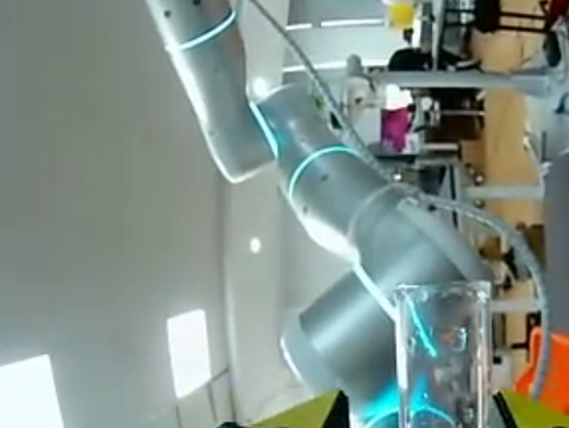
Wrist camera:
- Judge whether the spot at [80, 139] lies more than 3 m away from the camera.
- No
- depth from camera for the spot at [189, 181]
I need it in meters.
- 3.48 m
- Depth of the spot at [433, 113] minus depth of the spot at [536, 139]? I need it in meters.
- 2.23 m
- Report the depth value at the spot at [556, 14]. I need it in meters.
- 1.81 m
